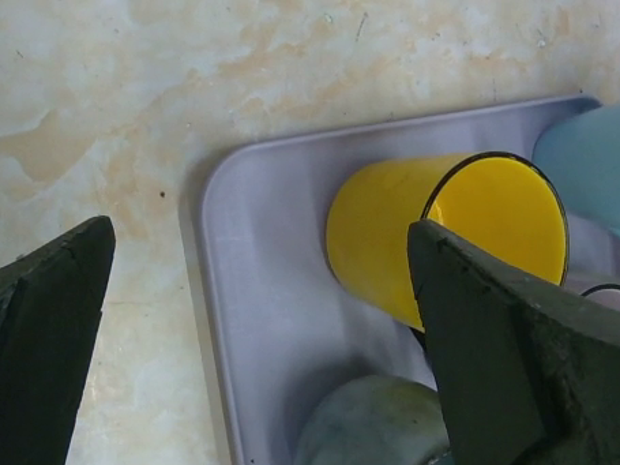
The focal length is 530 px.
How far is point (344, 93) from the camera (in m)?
0.302
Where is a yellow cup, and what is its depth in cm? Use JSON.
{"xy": [491, 198], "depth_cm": 26.8}
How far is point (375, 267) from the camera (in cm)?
24.6
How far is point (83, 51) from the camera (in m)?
0.250
